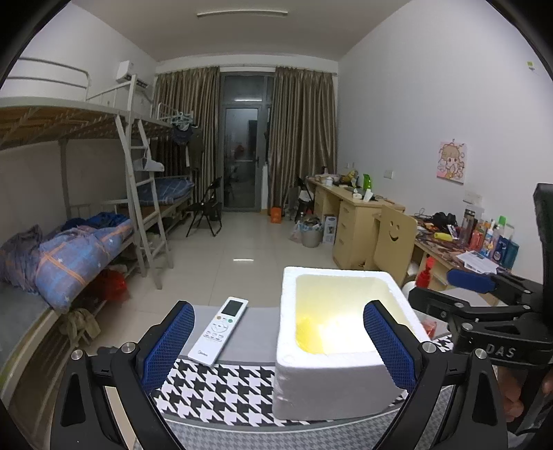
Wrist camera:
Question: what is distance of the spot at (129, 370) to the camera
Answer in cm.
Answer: 5.2 cm

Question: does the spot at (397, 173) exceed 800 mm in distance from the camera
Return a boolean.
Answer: true

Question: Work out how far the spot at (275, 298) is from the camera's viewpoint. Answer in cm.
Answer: 165.8 cm

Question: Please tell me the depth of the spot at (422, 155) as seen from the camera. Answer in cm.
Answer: 145.2 cm

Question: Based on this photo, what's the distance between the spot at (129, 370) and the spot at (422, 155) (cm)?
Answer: 208.1 cm

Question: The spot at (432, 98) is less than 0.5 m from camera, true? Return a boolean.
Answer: false

